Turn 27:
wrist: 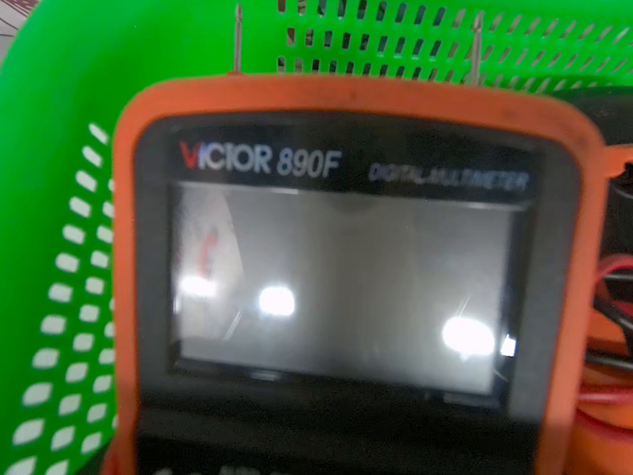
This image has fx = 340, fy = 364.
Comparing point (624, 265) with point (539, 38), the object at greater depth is point (539, 38).
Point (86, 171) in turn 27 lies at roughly 0.101 meters from the camera.
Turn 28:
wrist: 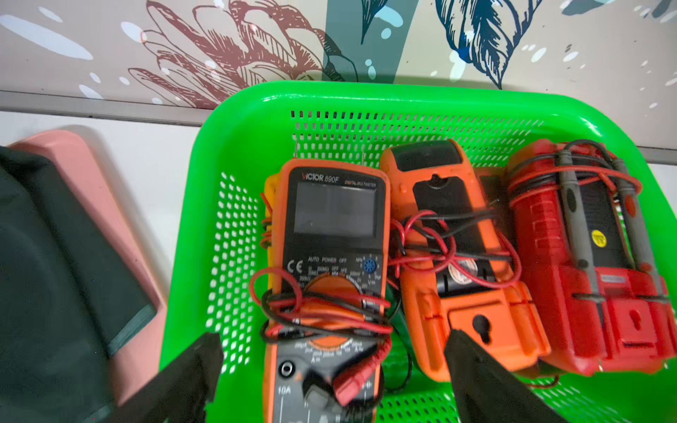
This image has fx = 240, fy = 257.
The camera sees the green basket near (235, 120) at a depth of 0.179 meters.
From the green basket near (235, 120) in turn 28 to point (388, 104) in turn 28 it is 0.124 meters.
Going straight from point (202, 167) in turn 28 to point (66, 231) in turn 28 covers 0.169 meters.
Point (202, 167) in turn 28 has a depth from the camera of 0.161 meters.
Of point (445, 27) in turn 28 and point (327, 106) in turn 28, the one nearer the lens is point (327, 106) in turn 28.
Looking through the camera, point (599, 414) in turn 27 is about 0.087 meters away.
